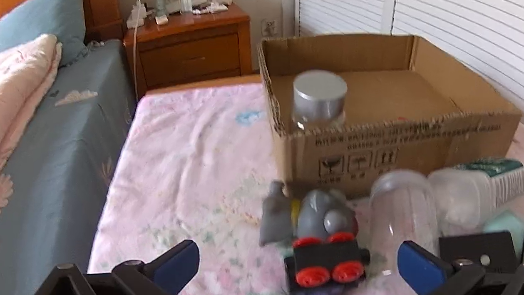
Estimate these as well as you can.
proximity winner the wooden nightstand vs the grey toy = grey toy
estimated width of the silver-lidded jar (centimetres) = 3.6
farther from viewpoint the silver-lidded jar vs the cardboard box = cardboard box
